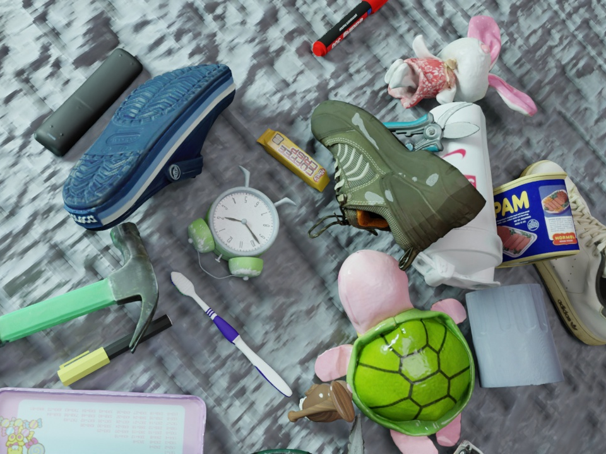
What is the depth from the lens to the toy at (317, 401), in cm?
59.8
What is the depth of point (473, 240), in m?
0.64
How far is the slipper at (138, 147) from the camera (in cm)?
62.6
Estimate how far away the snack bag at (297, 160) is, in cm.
69.5
